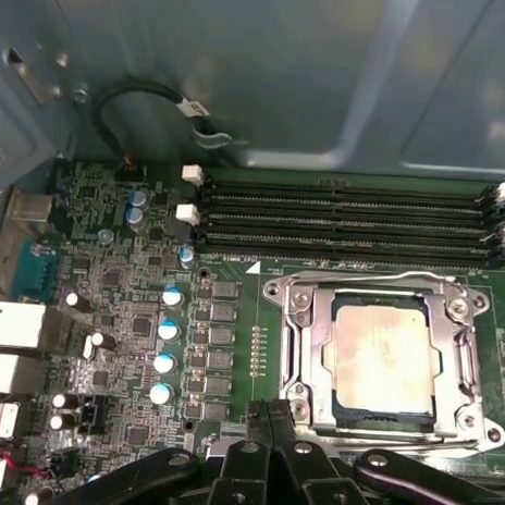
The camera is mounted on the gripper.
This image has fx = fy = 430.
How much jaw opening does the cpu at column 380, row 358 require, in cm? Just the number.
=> 4.7
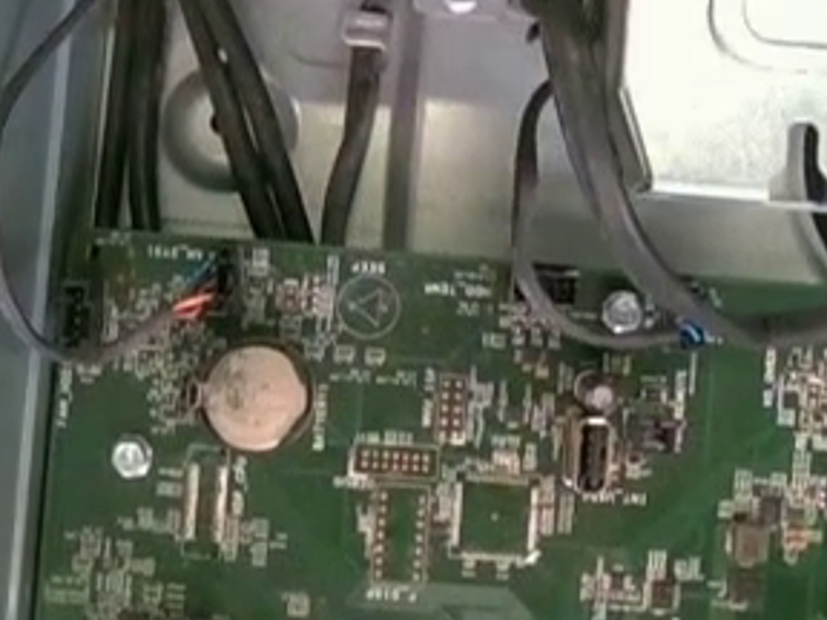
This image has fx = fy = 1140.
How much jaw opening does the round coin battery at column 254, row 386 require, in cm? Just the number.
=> 2.0
